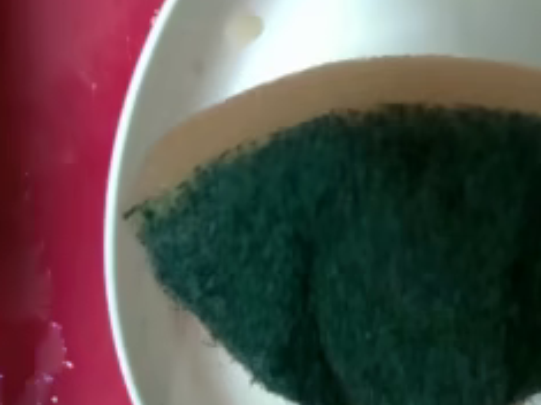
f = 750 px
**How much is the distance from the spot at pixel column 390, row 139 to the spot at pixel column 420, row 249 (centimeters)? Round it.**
1

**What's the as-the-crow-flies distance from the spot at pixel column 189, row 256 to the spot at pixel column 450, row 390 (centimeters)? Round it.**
3

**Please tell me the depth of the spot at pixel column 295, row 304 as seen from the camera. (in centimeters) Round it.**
7

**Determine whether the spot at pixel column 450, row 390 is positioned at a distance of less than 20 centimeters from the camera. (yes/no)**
yes

